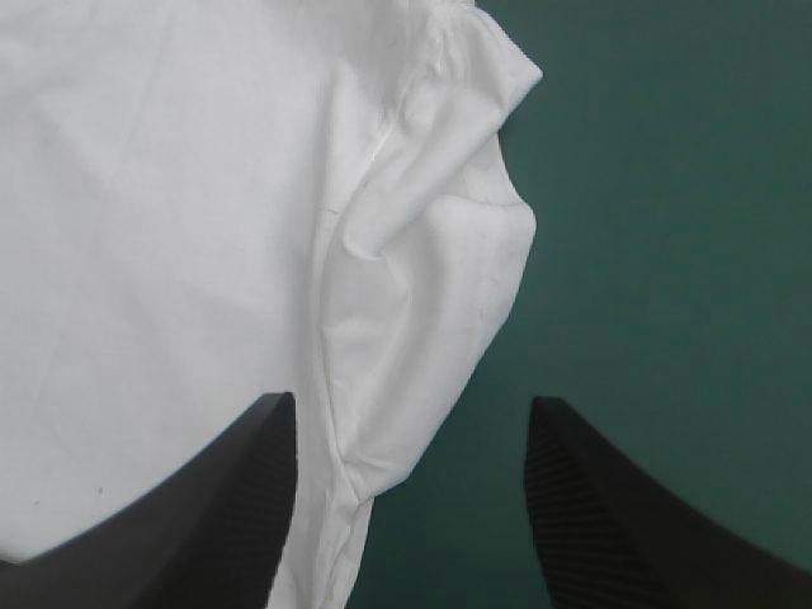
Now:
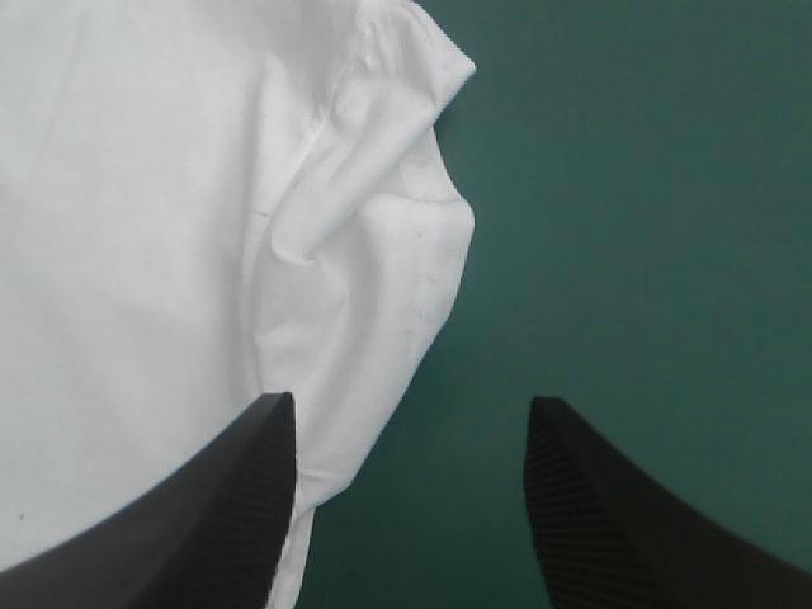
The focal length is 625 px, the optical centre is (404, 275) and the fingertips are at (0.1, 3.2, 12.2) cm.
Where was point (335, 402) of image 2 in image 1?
[398, 395]
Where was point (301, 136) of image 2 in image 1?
[370, 138]
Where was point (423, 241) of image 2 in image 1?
[485, 242]
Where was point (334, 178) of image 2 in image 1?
[402, 179]
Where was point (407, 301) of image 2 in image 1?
[469, 300]
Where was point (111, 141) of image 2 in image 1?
[192, 138]
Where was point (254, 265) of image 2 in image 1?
[324, 260]
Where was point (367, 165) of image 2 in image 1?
[434, 167]
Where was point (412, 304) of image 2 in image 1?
[474, 303]
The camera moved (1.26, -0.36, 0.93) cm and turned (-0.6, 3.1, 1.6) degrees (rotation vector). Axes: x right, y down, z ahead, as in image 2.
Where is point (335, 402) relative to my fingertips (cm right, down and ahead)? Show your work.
In image 1: (398, 395)
Lens distortion: small
With the camera's turn undone = (398, 395) rotated by (0.6, -3.1, -1.6) degrees = (367, 389)
Shift in x = 367 − 335 = 32 px
Pixels from centre = 367 − 404 = -37 px
Depth = (focal length × move right − pixels from centre × move ahead) ÷ shift = (625 × 1.26 − (-37) × 0.93) ÷ 32 = (787.5 − (-34.41)) ÷ 32 = 821.91 ÷ 32 = 25.7 cm
Right of the camera = (x − centre x) × depth ÷ focal length = (335 − 404) × 25.7 ÷ 625 = -2.8 cm
Down from the camera = (y − centre y) × depth ÷ focal length = (402 − 275) × 25.7 ÷ 625 = 5.2 cm
Offset = (right, down, depth) − fingertips = (-2.8, 5.2, 25.7) − (0.1, 3.2, 12.2) = (-2.9, 2.0, 13.5) cm
Between the fingers? no
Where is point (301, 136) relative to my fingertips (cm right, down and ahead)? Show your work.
In image 1: (370, 138)
Lens distortion: small
With the camera's turn undone = (370, 138) rotated by (0.6, -3.1, -1.6) degrees = (332, 132)
Shift in x = 332 − 301 = 31 px
Pixels from centre = 332 − 404 = -72 px
Depth = (focal length × move right − pixels from centre × move ahead) ÷ shift = (625 × 1.26 − (-72) × 0.93) ÷ 31 = (787.5 − (-66.96)) ÷ 31 = 854.46 ÷ 31 = 27.6 cm
Right of the camera = (x − centre x) × depth ÷ focal length = (301 − 404) × 27.6 ÷ 625 = -4.5 cm
Down from the camera = (y − centre y) × depth ÷ focal length = (136 − 275) × 27.6 ÷ 625 = -6.1 cm
Offset = (right, down, depth) − fingertips = (-4.5, -6.1, 27.6) − (0.1, 3.2, 12.2) = (-4.6, -9.3, 15.4) cm
Between the fingers? no
